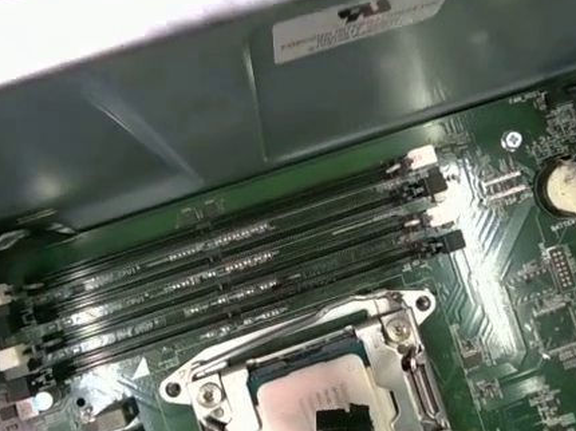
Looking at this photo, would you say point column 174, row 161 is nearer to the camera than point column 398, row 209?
Yep

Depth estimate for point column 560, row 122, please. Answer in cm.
It's roughly 19.7 cm from the lens.

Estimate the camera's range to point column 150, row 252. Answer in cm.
About 18.9 cm from the camera.

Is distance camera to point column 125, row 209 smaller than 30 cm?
Yep

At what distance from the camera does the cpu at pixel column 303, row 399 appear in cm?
About 18.1 cm from the camera.

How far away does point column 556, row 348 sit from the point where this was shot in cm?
It's about 19.1 cm away.

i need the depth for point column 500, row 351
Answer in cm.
Maybe 19.1 cm.

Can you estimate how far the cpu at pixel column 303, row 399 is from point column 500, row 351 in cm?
The distance is about 7.5 cm.

